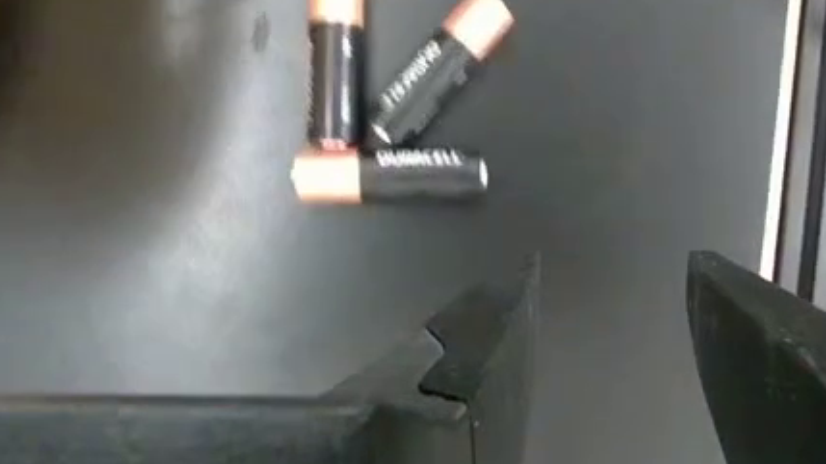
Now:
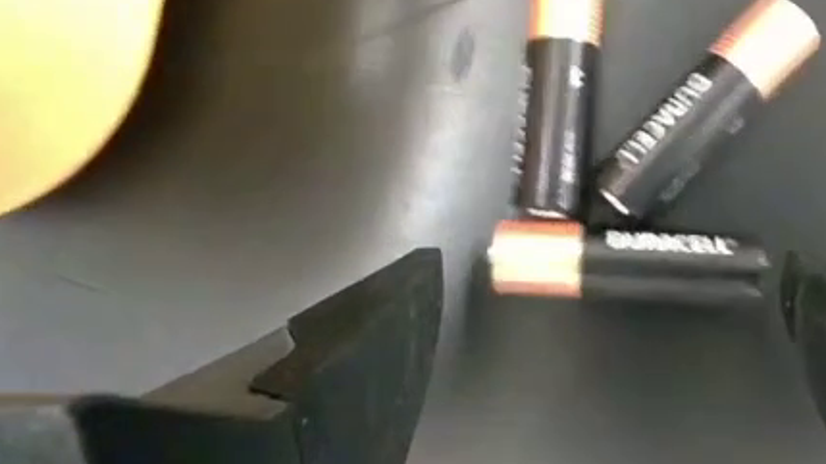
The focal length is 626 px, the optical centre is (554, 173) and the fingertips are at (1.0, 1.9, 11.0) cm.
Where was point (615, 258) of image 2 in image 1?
[383, 172]
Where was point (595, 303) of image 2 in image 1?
[371, 200]
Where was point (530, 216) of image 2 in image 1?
[321, 148]
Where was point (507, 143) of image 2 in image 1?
[300, 96]
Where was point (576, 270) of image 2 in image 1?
[357, 182]
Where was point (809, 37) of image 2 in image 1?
[506, 19]
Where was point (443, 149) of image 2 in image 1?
[251, 103]
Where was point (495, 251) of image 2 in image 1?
[297, 172]
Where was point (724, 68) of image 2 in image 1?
[450, 40]
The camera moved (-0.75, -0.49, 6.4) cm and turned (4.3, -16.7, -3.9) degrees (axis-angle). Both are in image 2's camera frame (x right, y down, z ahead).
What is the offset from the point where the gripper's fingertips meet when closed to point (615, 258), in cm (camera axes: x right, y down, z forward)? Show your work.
Match in image 1: (383, 172)
Lens distortion: small
With the camera's turn undone = (383, 172) rotated by (-4.3, 16.7, 3.9) degrees = (568, 213)
Disparity in x = 568 - 615 = -47 px
Pixels from centre = 568 - 554 = 14 px
Depth = (focal length * move right - pixels from centre * move ahead) / disparity = (626 * (-0.75) - 14 * 6.4) / (-47) = (-469.5 - 89.6) / (-47) = -559.1 / (-47) = 11.9 cm
Right of the camera = (x - centre x) * depth / focal length = (615 - 554) * 11.9 / 626 = 1.2 cm
Down from the camera = (y - centre y) * depth / focal length = (258 - 173) * 11.9 / 626 = 1.6 cm
From the fingertips = (right, down, depth) - fingertips = (1.2, 1.6, 11.9) - (1.0, 1.9, 11.0) = (0.2, -0.3, 0.9) cm
Would the fingertips close on that exact spot? maybe
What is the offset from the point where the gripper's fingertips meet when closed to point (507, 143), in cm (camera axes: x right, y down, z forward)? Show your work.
Match in image 1: (300, 96)
Lens distortion: small
With the camera's turn undone = (300, 96) rotated by (-4.3, 16.7, 3.9) degrees = (500, 137)
Disparity in x = 500 - 507 = -7 px, too small to triangulate
Depth ~ 13.1 cm
Right of the camera = (x - centre x) * depth / focal length = (507 - 554) * 13.1 / 626 = -1.0 cm
Down from the camera = (y - centre y) * depth / focal length = (143 - 173) * 13.1 / 626 = -0.6 cm
From the fingertips = (right, down, depth) - fingertips = (-1.0, -0.6, 13.1) - (1.0, 1.9, 11.0) = (-2.0, -2.5, 2.1) cm
Would the fingertips close on that exact spot? no
